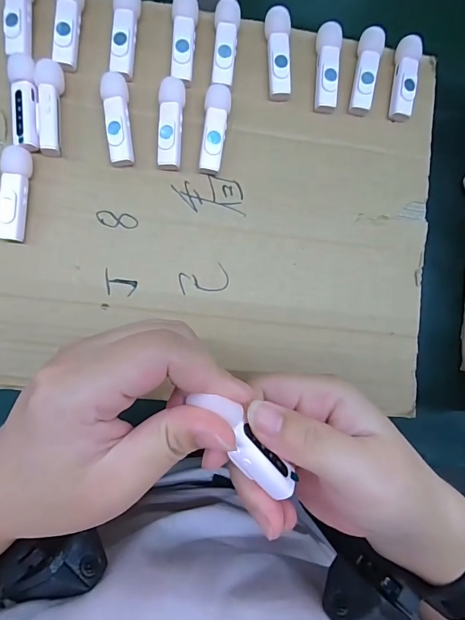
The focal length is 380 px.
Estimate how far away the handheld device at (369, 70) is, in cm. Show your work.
Edge pixels: (374, 26), (359, 115)
Physical size ≈ 7.1 cm
Apparent size = √((374 − 359)² + (115 − 26)²) = 90 px
Distance from the camera = focal length × physical size / apparent size = 380 × 7.1 / 90 = 30.0 cm
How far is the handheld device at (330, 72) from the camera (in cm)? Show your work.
Edge pixels: (330, 21), (327, 112)
Physical size ≈ 7.1 cm
Apparent size = √((330 − 327)² + (112 − 21)²) = 91 px
Distance from the camera = focal length × physical size / apparent size = 380 × 7.1 / 91 = 29.6 cm
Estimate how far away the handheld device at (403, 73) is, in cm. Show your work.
Edge pixels: (411, 34), (401, 121)
Physical size ≈ 6.9 cm
Apparent size = √((411 − 401)² + (121 − 34)²) = 88 px
Distance from the camera = focal length × physical size / apparent size = 380 × 6.9 / 88 = 29.8 cm
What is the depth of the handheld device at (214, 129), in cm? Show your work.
Edge pixels: (220, 84), (210, 174)
Physical size ≈ 6.8 cm
Apparent size = √((220 − 210)² + (174 − 84)²) = 91 px
Distance from the camera = focal length × physical size / apparent size = 380 × 6.8 / 91 = 28.4 cm
